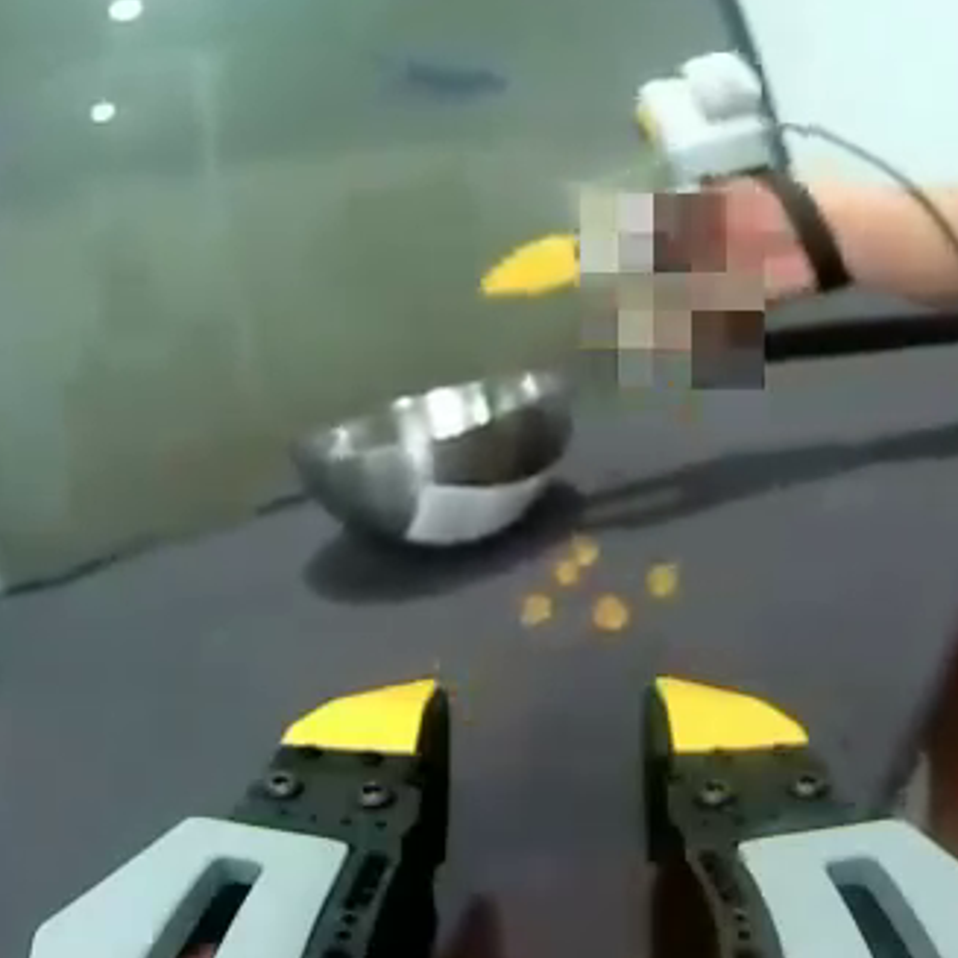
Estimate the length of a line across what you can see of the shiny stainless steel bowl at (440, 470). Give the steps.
Actual size ≈ 16.8 cm
Edge pixels: (308, 490), (568, 445)
Apparent size = √((568 − 308)² + (490 − 445)²) = 264 px
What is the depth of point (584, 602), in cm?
29.5
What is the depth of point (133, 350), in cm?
61.1
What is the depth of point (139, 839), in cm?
15.0
